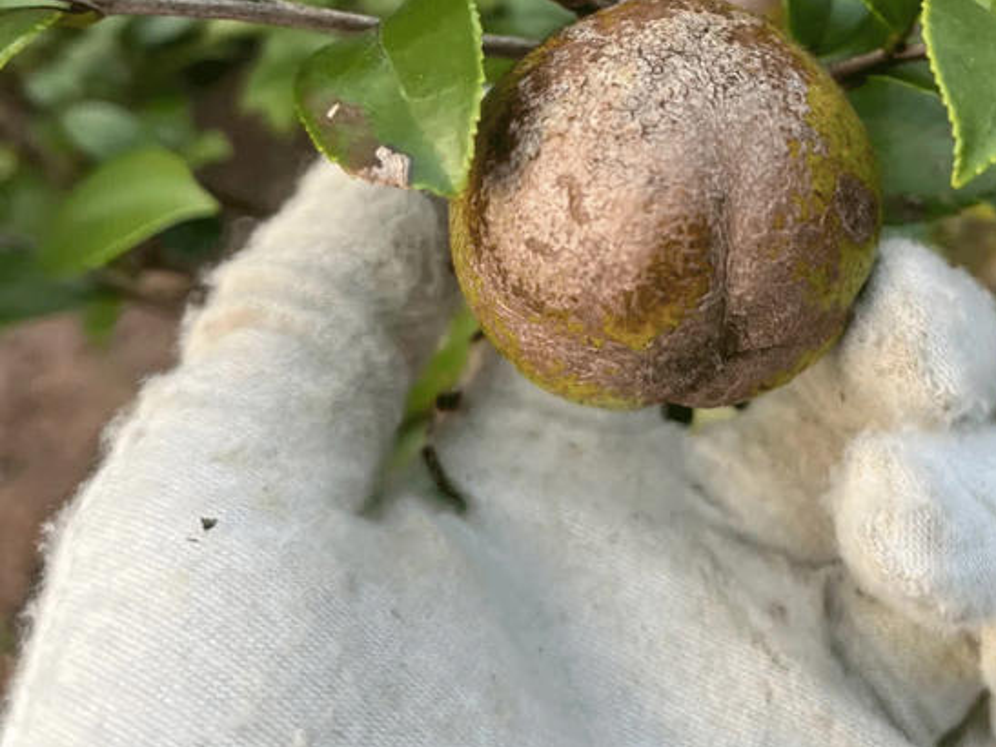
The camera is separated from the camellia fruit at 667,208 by 136 mm.
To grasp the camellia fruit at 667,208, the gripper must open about 40 mm.
